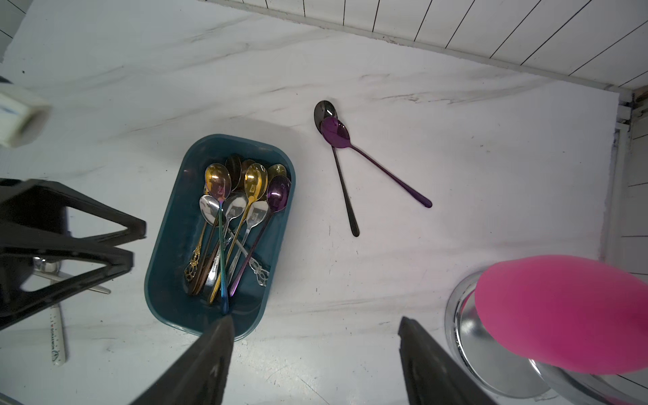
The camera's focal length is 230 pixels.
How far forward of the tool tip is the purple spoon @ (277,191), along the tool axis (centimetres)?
24.1 cm more.
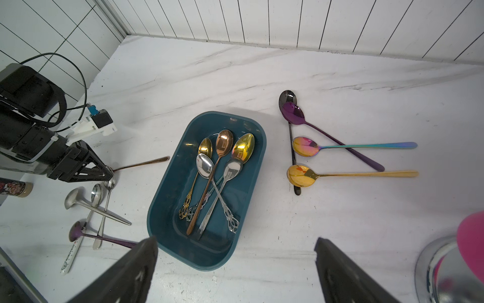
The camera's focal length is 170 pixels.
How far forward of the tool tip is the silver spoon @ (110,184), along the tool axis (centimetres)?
26.7 cm more.
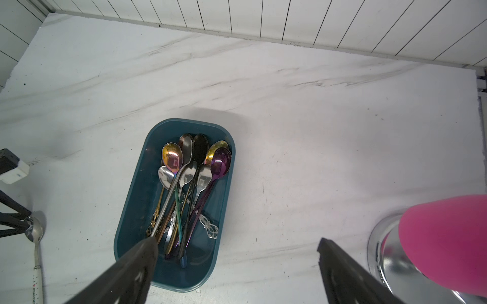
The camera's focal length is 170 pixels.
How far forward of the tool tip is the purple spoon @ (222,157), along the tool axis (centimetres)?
21.1 cm more.
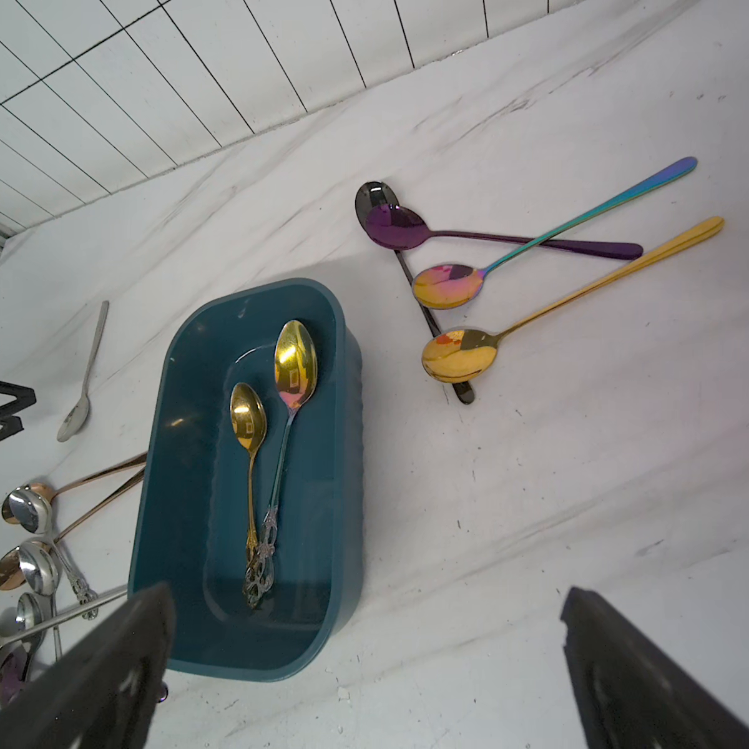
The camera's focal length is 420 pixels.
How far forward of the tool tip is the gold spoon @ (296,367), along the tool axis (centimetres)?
23.8 cm more.
